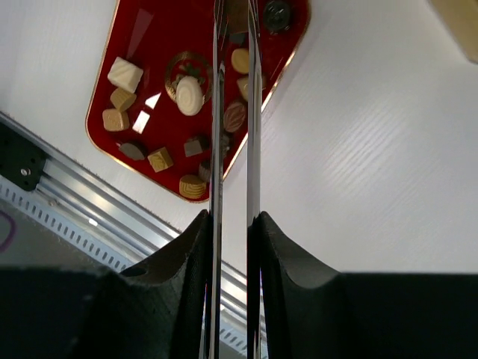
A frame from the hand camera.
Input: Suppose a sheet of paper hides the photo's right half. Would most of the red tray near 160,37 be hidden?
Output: no
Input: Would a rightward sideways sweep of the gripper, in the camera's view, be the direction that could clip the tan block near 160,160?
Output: no
